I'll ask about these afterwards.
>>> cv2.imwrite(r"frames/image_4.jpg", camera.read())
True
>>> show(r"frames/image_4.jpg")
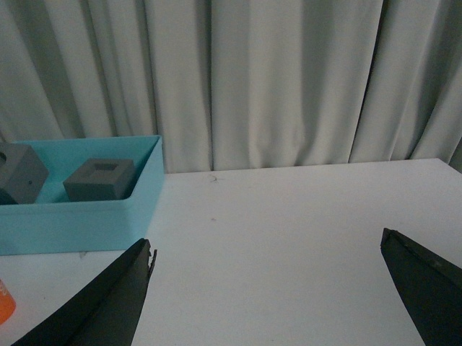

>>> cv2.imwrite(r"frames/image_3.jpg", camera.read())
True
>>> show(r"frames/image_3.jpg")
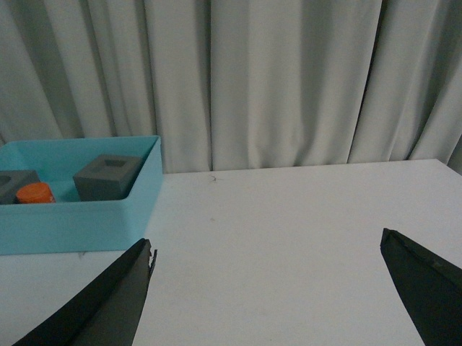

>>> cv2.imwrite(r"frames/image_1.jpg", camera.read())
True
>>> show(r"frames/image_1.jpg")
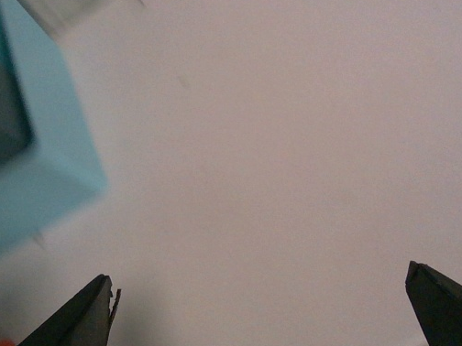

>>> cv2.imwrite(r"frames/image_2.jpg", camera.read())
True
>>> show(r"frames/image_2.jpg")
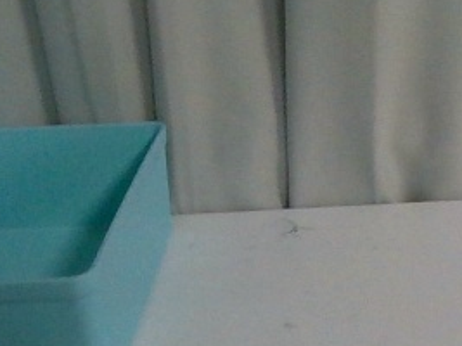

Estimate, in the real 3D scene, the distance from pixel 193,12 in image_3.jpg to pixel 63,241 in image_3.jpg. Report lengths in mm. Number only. 437
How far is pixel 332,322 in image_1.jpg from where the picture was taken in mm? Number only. 266
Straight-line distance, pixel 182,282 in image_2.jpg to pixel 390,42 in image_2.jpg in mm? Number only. 267
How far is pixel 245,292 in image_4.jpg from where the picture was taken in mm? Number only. 390
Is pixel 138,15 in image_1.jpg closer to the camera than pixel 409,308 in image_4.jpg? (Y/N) N
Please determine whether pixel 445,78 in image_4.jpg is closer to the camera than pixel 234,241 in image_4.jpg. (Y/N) N
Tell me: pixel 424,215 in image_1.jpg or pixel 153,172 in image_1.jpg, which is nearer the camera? pixel 424,215 in image_1.jpg
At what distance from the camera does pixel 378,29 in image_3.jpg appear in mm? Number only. 523
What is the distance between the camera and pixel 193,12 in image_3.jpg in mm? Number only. 494
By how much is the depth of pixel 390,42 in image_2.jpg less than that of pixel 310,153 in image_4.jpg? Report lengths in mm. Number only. 89
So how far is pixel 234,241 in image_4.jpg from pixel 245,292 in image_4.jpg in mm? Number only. 102
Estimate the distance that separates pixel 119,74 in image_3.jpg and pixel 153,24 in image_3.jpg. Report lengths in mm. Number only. 112
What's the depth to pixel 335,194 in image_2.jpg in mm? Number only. 664
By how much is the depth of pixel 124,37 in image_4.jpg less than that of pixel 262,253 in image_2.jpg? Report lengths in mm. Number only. 121
